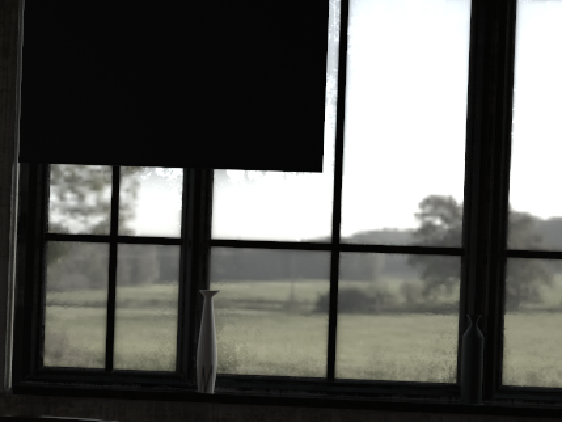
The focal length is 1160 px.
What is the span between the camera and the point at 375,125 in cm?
475

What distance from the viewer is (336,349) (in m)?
4.70

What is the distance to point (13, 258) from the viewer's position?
4641 mm

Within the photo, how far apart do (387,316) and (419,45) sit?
1.09 metres

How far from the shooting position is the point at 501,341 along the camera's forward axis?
4732 mm

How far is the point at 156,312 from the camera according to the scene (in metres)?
4.67

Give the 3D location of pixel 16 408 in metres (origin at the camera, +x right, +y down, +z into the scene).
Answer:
(-1.05, 0.78, 4.52)

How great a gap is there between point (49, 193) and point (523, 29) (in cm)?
201

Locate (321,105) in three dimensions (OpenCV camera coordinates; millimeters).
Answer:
(156, -415, 4663)

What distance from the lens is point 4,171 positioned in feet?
15.0

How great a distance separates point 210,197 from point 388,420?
1.13m

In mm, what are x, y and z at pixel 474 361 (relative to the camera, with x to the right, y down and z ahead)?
(747, 585, 4591)

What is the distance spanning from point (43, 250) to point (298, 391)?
1172 mm

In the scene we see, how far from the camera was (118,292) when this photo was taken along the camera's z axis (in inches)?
184

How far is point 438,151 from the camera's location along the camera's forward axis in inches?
188

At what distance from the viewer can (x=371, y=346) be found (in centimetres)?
471

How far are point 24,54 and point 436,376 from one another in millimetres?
2098
